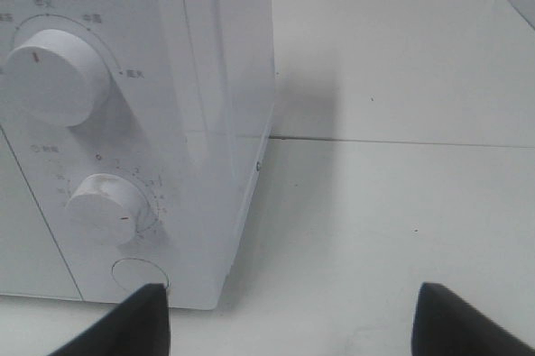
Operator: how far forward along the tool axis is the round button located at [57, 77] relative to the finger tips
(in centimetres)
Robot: about 9.3 centimetres
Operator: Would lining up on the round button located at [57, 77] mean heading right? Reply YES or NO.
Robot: NO
